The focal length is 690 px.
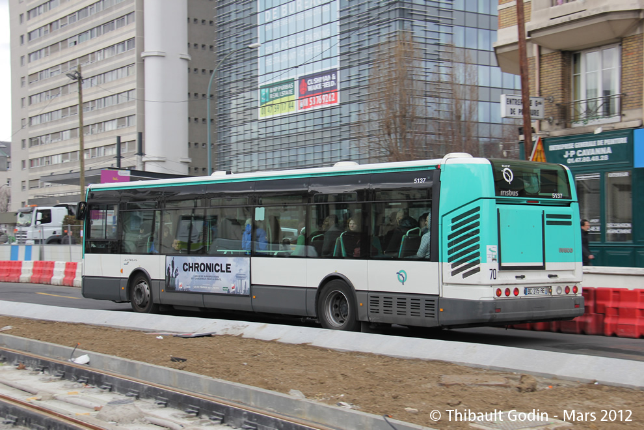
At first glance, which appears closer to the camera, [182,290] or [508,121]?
[182,290]

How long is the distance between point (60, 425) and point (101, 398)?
1.30m

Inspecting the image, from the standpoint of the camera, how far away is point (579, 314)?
10.5 m

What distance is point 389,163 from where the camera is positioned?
11266 mm

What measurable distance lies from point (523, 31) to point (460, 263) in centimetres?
1013

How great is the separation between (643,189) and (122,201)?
14.4 m

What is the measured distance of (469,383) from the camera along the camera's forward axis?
22.5 feet

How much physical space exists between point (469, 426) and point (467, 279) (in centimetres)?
447

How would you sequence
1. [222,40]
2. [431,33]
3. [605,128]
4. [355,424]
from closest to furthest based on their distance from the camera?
[355,424] < [605,128] < [431,33] < [222,40]

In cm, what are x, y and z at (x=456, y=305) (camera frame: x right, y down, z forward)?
(190, 128, 977)

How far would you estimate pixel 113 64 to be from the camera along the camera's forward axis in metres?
77.5

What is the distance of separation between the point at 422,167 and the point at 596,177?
1277cm

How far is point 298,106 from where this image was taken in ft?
169

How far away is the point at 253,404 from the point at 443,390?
1821 mm

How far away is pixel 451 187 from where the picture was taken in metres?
9.99

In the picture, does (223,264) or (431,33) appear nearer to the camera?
(223,264)

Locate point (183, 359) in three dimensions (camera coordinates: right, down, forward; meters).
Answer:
(-1.75, 1.82, 8.70)

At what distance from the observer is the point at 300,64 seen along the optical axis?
5038 centimetres

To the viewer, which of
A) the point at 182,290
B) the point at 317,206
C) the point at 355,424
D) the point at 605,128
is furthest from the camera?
the point at 605,128

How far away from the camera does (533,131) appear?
22.6 m

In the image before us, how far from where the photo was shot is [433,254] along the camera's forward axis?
10133 millimetres

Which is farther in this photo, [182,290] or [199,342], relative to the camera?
[182,290]

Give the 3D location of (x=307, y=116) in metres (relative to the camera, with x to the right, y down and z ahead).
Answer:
(-1.08, -7.25, 51.00)
